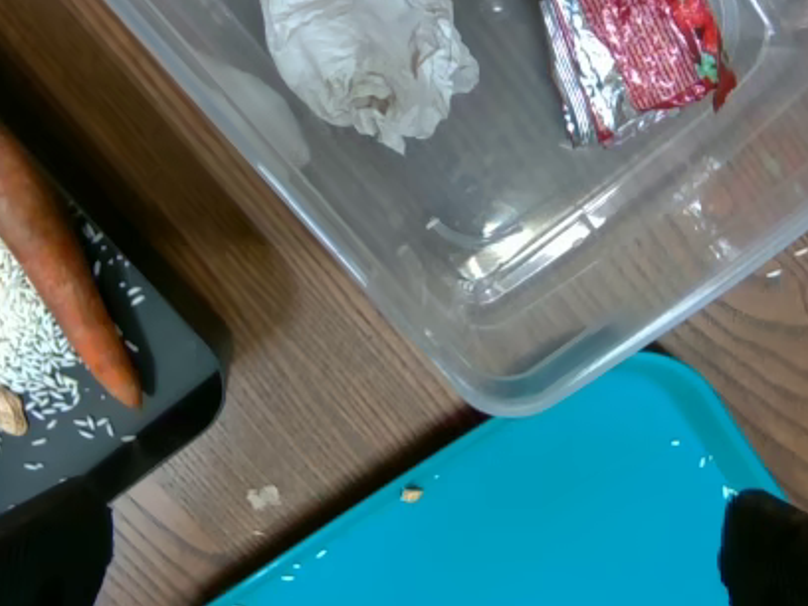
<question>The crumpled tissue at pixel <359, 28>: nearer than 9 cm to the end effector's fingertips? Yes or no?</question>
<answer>No.</answer>
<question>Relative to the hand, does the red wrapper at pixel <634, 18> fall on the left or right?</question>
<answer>right</answer>
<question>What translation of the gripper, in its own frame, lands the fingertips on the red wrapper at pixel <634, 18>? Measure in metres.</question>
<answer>right 0.074 / up 0.059 / forward 0.166</answer>
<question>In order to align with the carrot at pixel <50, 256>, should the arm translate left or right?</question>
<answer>left</answer>
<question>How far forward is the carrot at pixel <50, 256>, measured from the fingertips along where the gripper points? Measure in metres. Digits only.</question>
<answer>0.155</answer>
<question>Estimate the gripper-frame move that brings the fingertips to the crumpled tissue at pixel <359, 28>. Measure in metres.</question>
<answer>left 0.019 / up 0.056 / forward 0.157</answer>
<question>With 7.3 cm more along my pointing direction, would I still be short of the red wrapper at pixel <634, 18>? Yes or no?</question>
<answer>Yes.</answer>
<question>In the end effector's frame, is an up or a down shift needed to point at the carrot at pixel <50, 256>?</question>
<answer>down</answer>
